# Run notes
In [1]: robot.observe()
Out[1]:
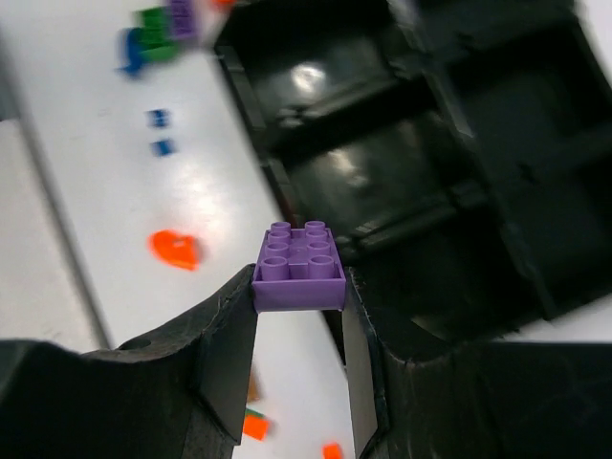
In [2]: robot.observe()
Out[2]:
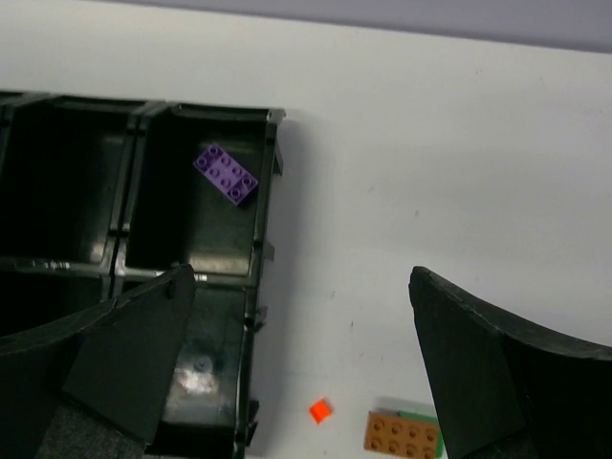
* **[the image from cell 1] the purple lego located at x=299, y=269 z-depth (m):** 0.138
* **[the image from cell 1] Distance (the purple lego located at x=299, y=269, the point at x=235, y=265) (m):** 0.270
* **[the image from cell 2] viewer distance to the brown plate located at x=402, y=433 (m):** 0.336
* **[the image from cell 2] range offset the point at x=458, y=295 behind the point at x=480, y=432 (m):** 0.023
